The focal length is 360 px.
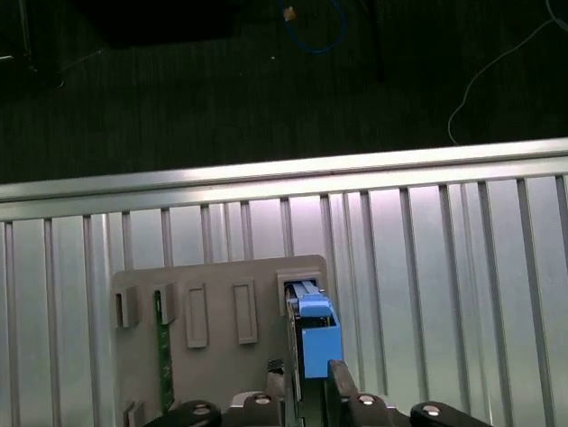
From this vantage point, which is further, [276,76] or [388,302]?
[276,76]

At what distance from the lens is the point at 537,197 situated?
35.5cm

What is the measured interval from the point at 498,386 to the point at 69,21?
1.492 metres

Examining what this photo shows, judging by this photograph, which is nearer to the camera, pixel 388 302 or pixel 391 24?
pixel 388 302

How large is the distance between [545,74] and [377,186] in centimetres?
124.9

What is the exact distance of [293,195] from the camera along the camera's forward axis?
1.170 feet

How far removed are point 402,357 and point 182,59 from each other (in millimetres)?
1160

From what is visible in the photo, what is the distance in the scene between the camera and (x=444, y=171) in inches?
14.10

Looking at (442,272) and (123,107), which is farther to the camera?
(123,107)

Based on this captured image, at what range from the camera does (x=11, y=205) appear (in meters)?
0.353

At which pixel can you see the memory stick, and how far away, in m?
[161,359], 0.315 m

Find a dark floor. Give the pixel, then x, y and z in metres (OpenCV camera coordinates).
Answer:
[220, 79], at (-0.211, -0.442, 1.184)

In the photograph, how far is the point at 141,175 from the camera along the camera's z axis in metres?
0.355

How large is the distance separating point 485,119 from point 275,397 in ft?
4.339

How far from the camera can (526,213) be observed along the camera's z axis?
1.168 feet

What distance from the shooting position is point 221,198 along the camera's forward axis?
13.94 inches

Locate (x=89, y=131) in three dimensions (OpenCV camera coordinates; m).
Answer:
(-0.641, -0.270, 1.170)

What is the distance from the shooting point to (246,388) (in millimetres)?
329

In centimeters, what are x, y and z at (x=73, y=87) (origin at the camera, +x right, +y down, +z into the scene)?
(-70.0, -41.9, 117.9)
